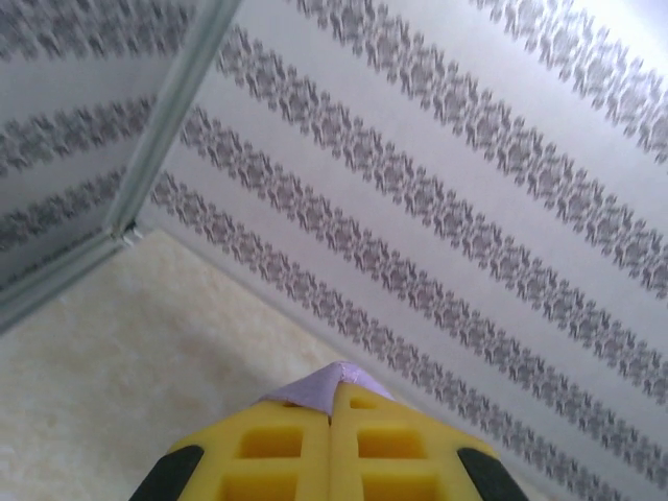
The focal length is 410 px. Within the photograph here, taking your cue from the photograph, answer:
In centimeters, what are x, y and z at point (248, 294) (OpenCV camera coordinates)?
(-14.5, 7.6, 76.2)

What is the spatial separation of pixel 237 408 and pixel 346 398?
548mm

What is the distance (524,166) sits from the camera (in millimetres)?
589

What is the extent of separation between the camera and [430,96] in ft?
1.88

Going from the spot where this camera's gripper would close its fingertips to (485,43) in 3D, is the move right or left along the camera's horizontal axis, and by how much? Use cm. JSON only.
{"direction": "right", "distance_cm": 20.6}

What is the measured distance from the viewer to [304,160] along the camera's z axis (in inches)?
25.49

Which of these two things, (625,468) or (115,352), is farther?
(625,468)

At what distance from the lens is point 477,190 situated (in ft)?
2.03

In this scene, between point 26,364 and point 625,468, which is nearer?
point 26,364

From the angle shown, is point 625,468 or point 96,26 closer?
point 96,26

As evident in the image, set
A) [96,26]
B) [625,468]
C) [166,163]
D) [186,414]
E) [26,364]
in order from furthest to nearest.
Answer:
1. [625,468]
2. [166,163]
3. [186,414]
4. [26,364]
5. [96,26]

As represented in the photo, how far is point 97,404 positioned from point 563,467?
867 millimetres

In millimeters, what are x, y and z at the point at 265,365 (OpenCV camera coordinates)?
(-100, 182, 668)

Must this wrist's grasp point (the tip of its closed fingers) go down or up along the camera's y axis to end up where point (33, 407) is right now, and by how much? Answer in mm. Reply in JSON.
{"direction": "down", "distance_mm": 131}

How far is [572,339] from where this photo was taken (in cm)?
69.8

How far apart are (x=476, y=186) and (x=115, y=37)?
0.50m

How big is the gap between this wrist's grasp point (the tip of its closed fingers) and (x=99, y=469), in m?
0.46

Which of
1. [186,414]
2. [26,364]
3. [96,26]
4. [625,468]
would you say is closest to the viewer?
[96,26]

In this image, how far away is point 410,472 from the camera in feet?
0.19

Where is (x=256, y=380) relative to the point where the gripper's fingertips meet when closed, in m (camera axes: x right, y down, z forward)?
(-0.111, 0.162, 0.542)

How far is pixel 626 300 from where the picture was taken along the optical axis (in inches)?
25.49

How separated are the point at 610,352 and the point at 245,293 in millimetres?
644

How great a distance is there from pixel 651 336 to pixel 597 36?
480 mm

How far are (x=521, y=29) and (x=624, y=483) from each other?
87.5 cm

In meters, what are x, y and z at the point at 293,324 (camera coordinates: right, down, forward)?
(-0.063, 0.133, 0.780)

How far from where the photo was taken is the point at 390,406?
7.8cm

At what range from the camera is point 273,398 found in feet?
0.27
